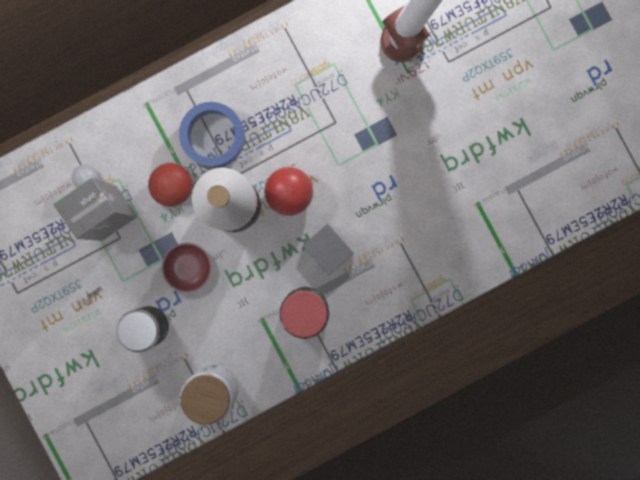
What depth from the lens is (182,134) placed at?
1798 mm

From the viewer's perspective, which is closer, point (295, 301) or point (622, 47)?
point (295, 301)

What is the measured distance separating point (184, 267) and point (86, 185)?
0.259m

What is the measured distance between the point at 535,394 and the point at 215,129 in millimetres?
827

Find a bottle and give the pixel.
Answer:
(226, 201)

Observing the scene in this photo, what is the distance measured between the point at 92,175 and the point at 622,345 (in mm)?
1075

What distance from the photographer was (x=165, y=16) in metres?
2.340

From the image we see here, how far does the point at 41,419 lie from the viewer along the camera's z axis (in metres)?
1.840

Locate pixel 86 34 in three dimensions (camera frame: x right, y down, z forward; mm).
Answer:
(-449, -396, 2176)

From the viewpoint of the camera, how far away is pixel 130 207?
1.834 metres

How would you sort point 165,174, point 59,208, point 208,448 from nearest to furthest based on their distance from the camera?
point 59,208 < point 165,174 < point 208,448

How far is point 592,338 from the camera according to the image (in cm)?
242.2

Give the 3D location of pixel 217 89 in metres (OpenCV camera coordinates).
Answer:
(-0.168, -0.246, 1.847)

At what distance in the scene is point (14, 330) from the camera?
6.042 ft

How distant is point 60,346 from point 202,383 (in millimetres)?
291

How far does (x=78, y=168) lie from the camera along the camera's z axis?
1.809 metres

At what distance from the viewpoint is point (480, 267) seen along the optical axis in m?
1.843

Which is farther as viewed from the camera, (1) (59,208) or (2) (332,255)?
(2) (332,255)
